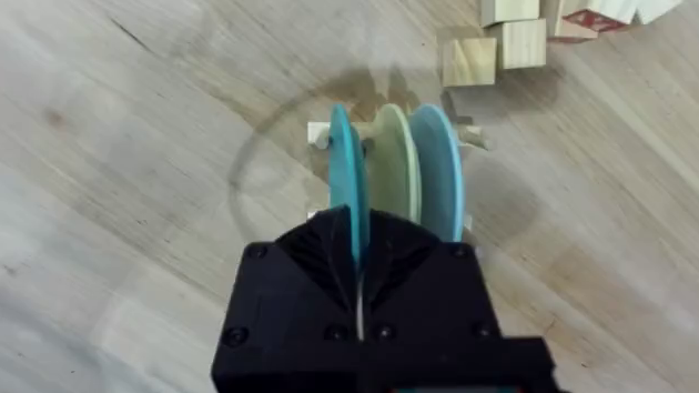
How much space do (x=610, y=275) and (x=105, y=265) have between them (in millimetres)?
418

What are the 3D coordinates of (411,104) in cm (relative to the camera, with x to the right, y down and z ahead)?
(4.6, -6.9, 30.3)

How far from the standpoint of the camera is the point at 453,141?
0.215 meters

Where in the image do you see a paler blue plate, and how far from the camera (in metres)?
(441, 170), 0.222 metres

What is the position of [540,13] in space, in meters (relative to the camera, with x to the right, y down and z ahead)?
(0.132, -0.127, 0.277)

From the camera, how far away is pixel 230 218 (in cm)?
32.1

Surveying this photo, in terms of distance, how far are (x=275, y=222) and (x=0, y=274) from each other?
223 millimetres

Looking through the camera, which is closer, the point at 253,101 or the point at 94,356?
the point at 253,101

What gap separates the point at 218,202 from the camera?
12.51 inches

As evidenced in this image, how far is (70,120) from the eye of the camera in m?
0.300

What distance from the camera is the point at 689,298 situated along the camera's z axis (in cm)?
35.1

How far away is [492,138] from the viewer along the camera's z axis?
12.26 inches

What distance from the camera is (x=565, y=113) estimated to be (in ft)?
1.012

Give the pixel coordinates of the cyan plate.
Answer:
[344, 174]

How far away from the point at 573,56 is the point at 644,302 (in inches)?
8.78

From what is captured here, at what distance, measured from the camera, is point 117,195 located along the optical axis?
314 millimetres

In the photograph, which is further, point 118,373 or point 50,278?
point 118,373

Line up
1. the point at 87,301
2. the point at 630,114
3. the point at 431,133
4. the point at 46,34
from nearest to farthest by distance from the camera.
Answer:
the point at 431,133, the point at 46,34, the point at 630,114, the point at 87,301

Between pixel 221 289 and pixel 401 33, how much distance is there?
244 millimetres
